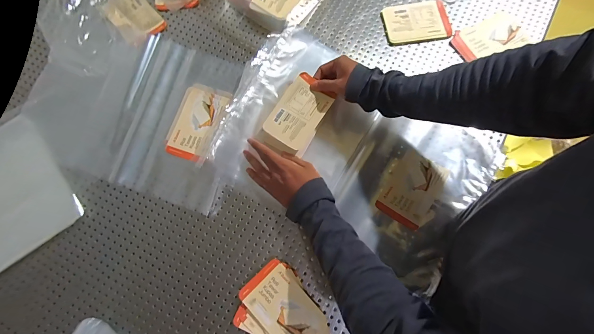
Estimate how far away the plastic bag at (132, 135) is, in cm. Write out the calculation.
Edges: (22, 111), (217, 175)
Real size ≈ 39.3 cm
Size in pixels = √((217 − 22)² + (175 − 111)²) = 205 px
Focal length ≈ 270 px
Distance from the camera = focal length × real size / size in pixels = 270 × 39.3 / 205 = 51.8 cm
